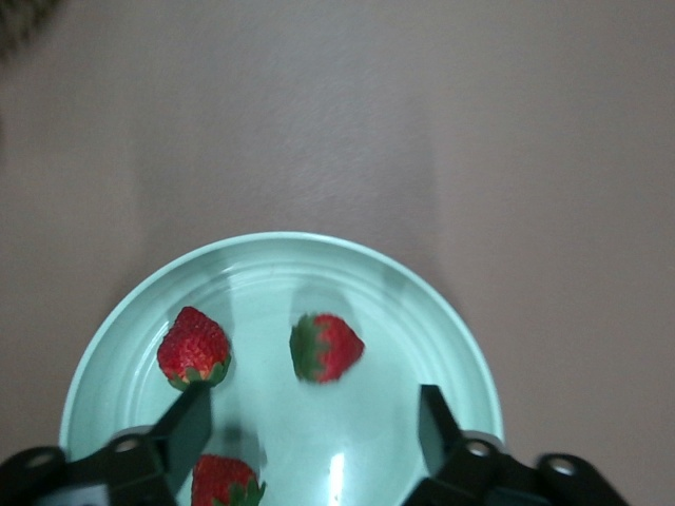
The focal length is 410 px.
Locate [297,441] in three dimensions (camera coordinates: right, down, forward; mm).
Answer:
(-22, 93, 205)

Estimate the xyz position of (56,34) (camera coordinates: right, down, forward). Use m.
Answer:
(-0.144, -0.113, 0.206)

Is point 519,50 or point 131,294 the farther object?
point 519,50

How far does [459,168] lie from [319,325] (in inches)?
4.32

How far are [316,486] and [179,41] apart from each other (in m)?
0.238

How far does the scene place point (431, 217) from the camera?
0.212m

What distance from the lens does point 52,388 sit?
206mm

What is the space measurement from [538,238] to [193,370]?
7.18 inches

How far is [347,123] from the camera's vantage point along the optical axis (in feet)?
0.692

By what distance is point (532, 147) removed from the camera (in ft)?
0.705

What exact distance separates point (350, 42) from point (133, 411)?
215mm

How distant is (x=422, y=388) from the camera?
0.486ft

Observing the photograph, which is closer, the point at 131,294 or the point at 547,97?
the point at 131,294

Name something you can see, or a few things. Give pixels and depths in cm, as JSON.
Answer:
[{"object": "plate", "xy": [422, 306], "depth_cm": 19.4}]

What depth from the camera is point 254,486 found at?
18.8 centimetres

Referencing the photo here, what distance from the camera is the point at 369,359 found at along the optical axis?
206 millimetres

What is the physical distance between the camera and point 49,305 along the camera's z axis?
0.206 metres
